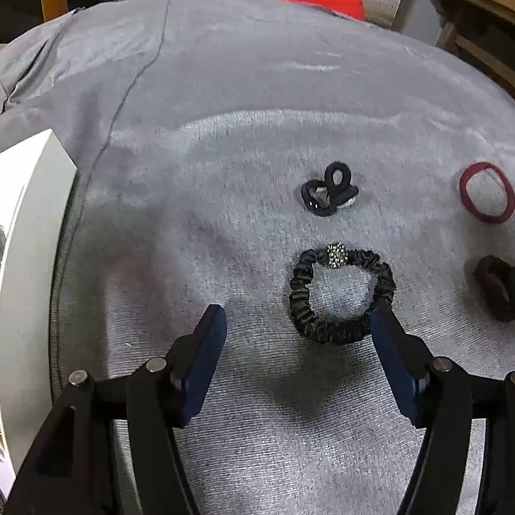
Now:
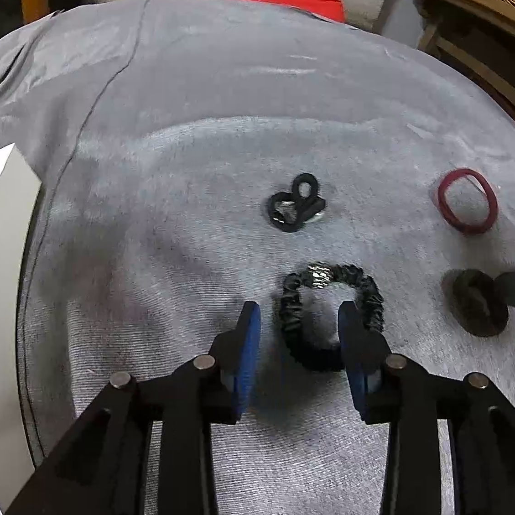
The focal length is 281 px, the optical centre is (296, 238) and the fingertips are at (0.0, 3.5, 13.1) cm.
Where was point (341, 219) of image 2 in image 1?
[370, 206]
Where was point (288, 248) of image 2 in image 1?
[323, 231]
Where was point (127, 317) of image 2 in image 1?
[168, 293]
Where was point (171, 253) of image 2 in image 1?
[210, 235]
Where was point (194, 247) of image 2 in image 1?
[232, 229]
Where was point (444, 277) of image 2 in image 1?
[466, 263]
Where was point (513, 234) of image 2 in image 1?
out of view
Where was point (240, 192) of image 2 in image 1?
[275, 179]
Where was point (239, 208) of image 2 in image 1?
[275, 194]
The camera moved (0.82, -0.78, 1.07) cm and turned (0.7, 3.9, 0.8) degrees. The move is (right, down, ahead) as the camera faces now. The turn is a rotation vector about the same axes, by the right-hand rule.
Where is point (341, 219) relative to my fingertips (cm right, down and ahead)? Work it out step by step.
Same point in image 1: (370, 206)
Lens distortion: too large to triangulate
Depth ≈ 17.0 cm
Right of the camera = (x - centre x) * depth / focal length = (341 - 296) * 17.0 / 281 = 2.7 cm
Down from the camera = (y - centre y) * depth / focal length = (219 - 238) * 17.0 / 281 = -1.1 cm
From the fingertips = (right, down, depth) - fingertips = (2.7, -1.1, 17.0) - (0.0, 3.5, 13.1) = (2.7, -4.6, 3.9) cm
Between the fingers? no
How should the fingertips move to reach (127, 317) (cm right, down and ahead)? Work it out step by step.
Same point in image 1: (168, 293)
Lens distortion: too large to triangulate
Depth ≈ 11.6 cm
Right of the camera ≈ -8.3 cm
Down from the camera ≈ 3.9 cm
From the fingertips = (right, down, depth) - fingertips = (-8.3, 3.9, 11.6) - (0.0, 3.5, 13.1) = (-8.3, 0.4, -1.5) cm
Between the fingers? no
